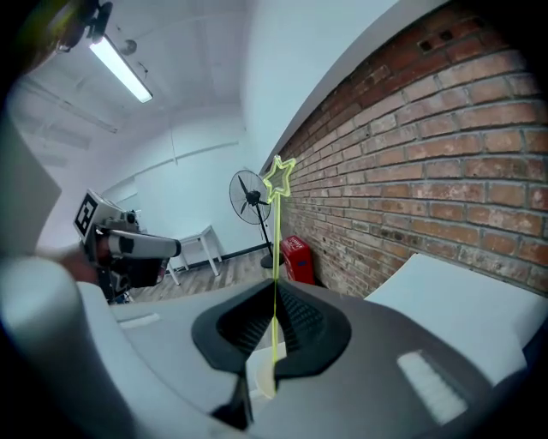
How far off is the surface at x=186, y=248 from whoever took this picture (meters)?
2.191 meters
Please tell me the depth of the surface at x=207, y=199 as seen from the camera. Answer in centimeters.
219.8 centimeters
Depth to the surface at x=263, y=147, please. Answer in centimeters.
138.3 centimeters
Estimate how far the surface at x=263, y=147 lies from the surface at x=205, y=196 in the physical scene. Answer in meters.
1.466 meters
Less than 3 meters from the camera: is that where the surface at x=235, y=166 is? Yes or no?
Yes
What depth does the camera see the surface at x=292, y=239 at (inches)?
51.5 inches
